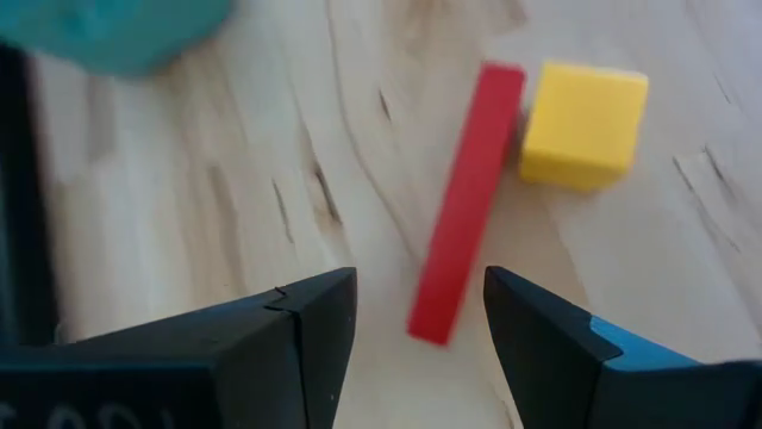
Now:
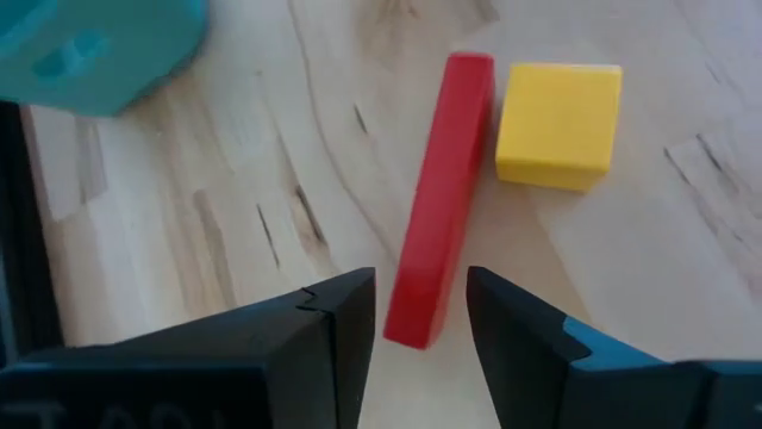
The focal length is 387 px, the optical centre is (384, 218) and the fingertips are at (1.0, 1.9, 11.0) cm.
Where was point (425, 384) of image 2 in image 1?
[440, 376]
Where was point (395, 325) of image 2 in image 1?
[417, 320]
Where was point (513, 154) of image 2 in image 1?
[541, 150]
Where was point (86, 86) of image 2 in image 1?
[103, 44]
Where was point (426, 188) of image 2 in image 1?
[457, 186]
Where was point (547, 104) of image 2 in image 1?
[576, 106]
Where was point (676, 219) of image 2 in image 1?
[679, 224]
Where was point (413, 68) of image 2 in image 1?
[443, 61]
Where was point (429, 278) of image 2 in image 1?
[454, 272]
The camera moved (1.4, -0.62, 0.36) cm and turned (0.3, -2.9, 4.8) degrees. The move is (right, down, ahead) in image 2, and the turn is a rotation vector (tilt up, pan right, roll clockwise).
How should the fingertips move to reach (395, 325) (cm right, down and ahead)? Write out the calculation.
Same point in image 1: (417, 320)
Lens distortion: small
Without the rotation = (417, 320) rotated by (-0.3, 2.9, -4.8) degrees = (445, 319)
Shift in x = 445 - 395 = 50 px
Pixels from centre = 445 - 384 = 61 px
Depth = (focal length * move right - pixels from centre * move ahead) / shift = (387 * 1.4 - 61 * 0.36) / 50 = (541.8 - 21.96) / 50 = 519.84 / 50 = 10.4 cm
Right of the camera = (x - centre x) * depth / focal length = (395 - 384) * 10.4 / 387 = 0.3 cm
Down from the camera = (y - centre y) * depth / focal length = (325 - 218) * 10.4 / 387 = 2.9 cm
From the fingertips = (right, down, depth) - fingertips = (0.3, 2.9, 10.4) - (1.0, 1.9, 11.0) = (-0.7, 1.0, -0.6) cm
If I closed now, would that point be between the fingertips? yes
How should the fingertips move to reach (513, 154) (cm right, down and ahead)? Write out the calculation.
Same point in image 1: (541, 150)
Lens distortion: small
Without the rotation = (541, 150) rotated by (-0.3, 2.9, -4.8) degrees = (558, 137)
Shift in x = 558 - 513 = 45 px
Pixels from centre = 558 - 384 = 174 px
Depth = (focal length * move right - pixels from centre * move ahead) / shift = (387 * 1.4 - 174 * 0.36) / 45 = (541.8 - 62.64) / 45 = 479.16 / 45 = 10.6 cm
Right of the camera = (x - centre x) * depth / focal length = (513 - 384) * 10.6 / 387 = 3.5 cm
Down from the camera = (y - centre y) * depth / focal length = (154 - 218) * 10.6 / 387 = -1.8 cm
From the fingertips = (right, down, depth) - fingertips = (3.5, -1.8, 10.6) - (1.0, 1.9, 11.0) = (2.5, -3.7, -0.4) cm
If I closed now, would that point be between the fingertips? no
